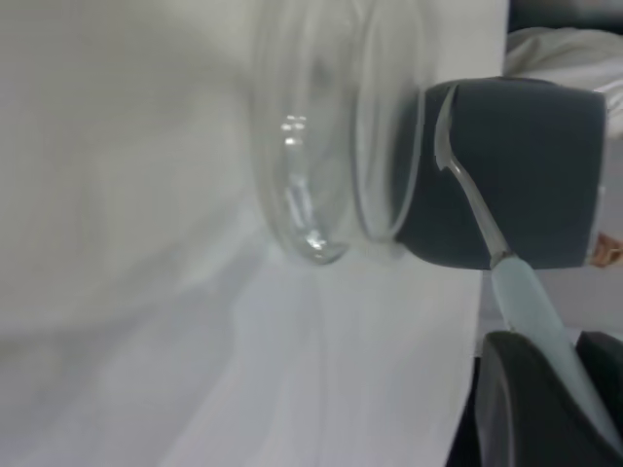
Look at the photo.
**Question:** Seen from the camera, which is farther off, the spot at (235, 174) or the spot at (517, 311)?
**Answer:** the spot at (235, 174)

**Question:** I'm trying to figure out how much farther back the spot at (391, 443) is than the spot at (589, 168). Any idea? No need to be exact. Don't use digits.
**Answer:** one hundred twenty-five millimetres

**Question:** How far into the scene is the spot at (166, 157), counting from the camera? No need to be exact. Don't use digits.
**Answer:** one hundred twenty-five millimetres

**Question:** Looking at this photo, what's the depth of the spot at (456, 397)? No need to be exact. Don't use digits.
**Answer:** seven hundred seven millimetres

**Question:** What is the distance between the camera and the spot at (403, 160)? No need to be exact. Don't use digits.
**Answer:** two hundred ninety-two millimetres

